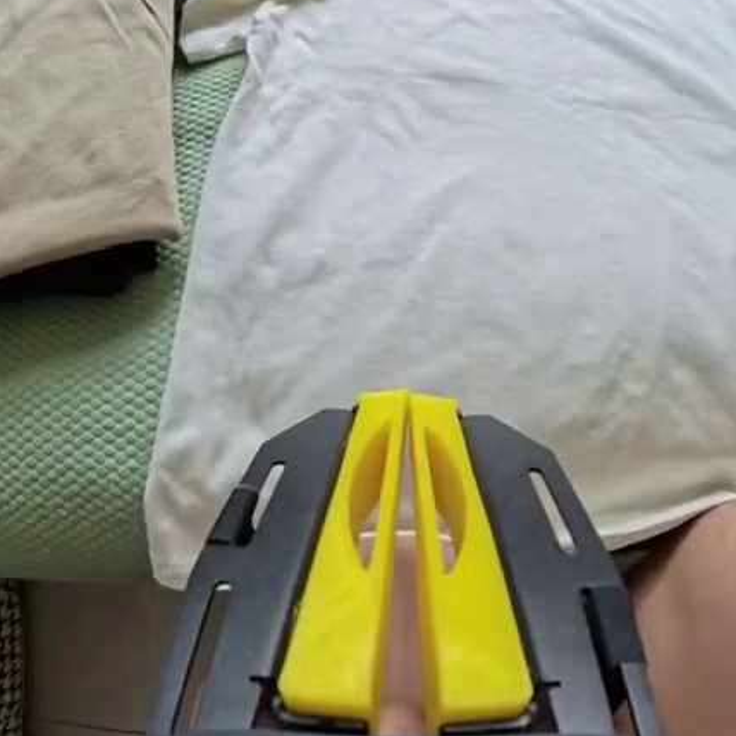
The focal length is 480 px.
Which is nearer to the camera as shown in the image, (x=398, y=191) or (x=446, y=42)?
(x=398, y=191)

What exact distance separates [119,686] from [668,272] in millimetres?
869

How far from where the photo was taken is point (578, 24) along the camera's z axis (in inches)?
14.02

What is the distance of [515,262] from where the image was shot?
0.860 ft

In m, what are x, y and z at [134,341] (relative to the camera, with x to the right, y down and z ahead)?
(-0.137, -0.018, 0.270)

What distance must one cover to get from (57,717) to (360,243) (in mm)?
871

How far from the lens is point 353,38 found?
1.120 feet

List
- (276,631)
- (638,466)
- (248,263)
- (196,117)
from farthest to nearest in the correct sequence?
(196,117), (248,263), (638,466), (276,631)

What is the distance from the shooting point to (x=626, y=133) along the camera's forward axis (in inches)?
11.89

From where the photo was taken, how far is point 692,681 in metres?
0.17

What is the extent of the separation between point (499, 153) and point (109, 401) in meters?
0.28

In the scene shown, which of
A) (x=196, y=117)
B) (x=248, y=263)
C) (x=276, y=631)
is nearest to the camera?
(x=276, y=631)

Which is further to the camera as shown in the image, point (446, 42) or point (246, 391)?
point (446, 42)

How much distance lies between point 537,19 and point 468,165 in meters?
0.21

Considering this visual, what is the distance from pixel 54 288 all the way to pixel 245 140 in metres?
0.15

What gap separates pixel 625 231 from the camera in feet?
0.88

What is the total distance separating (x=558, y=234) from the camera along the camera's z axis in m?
0.27

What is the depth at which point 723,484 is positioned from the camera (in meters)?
0.24

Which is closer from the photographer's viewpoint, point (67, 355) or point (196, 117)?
point (67, 355)

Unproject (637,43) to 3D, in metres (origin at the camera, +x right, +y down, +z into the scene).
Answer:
(0.233, -0.305, 0.346)

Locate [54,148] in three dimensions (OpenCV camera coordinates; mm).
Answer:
(-191, -136, 248)

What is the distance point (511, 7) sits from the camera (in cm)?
36.4

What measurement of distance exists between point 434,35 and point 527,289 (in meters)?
0.25
